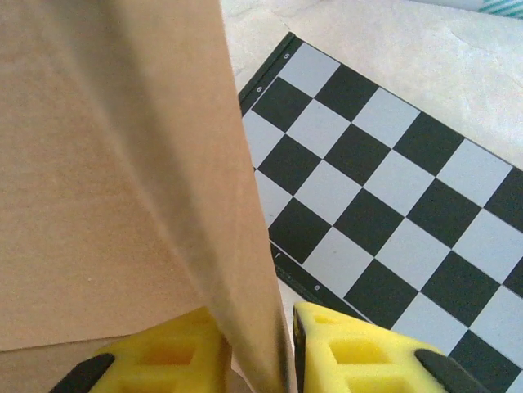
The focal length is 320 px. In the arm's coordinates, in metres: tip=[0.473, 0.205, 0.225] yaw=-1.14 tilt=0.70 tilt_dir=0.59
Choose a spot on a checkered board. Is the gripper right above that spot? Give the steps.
Checkered board: pixel (384, 213)
Spot straight below the gripper: (262, 318)
Gap right in the picture ~ 0.075 m
Gap up in the picture ~ 0.059 m
Picture right, in the arm's axes = (cos(yaw), sin(yaw)) = (cos(-1.14), sin(-1.14)) = (0.418, -0.909)
Picture up, in the arm's axes = (-sin(yaw), cos(yaw)) = (0.909, 0.418)
Move = gap right * picture right + gap up * picture up = 0.075 * (0.418, -0.909) + 0.059 * (0.909, 0.418) = (0.085, -0.044) m
Target = tip + move = (0.473, 0.205) + (0.085, -0.044) = (0.558, 0.161) m
Length of the move = sqrt(0.085**2 + (-0.044)**2) = 0.096 m
Lined up (within 0.02 m)? 0.096 >= 0.02, so no
